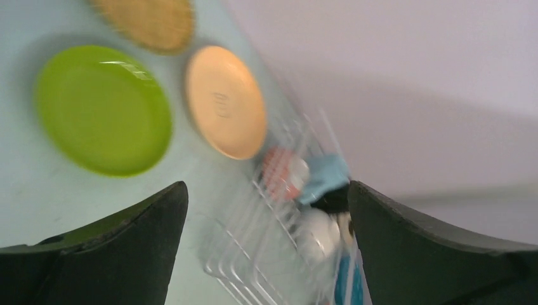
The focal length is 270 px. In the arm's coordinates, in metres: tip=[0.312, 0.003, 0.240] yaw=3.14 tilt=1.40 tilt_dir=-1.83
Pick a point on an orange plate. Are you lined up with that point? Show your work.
Orange plate: at (226, 106)
Where the gripper would land if lowered straight down: (78, 220)
Gap right in the image ≈ 0.191 m
Gap up in the image ≈ 0.226 m
Image right, in the arm's axes = (cos(yaw), sin(yaw)) = (cos(3.14), sin(3.14)) = (-1.000, 0.002)
Image up, in the arm's axes = (-sin(yaw), cos(yaw)) = (-0.002, -1.000)
Move = gap right × image right + gap up × image up = 0.191 × (-1.000, 0.002) + 0.226 × (-0.002, -1.000) = (-0.191, -0.226) m
Target = tip + move = (0.312, 0.003) + (-0.191, -0.226) = (0.121, -0.223) m
Distance to move = √((-0.191)² + (-0.226)²) = 0.296 m
Lined up (within 0.02 m)? 0.296 ≥ 0.02, so no
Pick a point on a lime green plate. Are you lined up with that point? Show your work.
Lime green plate: at (103, 110)
Where the gripper would land if lowered straight down: (78, 220)
Gap right in the image ≈ -0.005 m (as if seen from straight overhead; perspective puts the point's pixel right of the landing spot)
Gap up in the image ≈ 0.121 m
Image right, in the arm's axes = (cos(yaw), sin(yaw)) = (cos(3.14), sin(3.14)) = (-1.000, 0.002)
Image up, in the arm's axes = (-sin(yaw), cos(yaw)) = (-0.002, -1.000)
Move = gap right × image right + gap up × image up = -0.005 × (-1.000, 0.002) + 0.121 × (-0.002, -1.000) = (0.005, -0.121) m
Target = tip + move = (0.312, 0.003) + (0.005, -0.121) = (0.317, -0.118) m
Distance to move = √(0.005² + (-0.121)²) = 0.121 m
Lined up (within 0.02 m)? 0.121 ≥ 0.02, so no
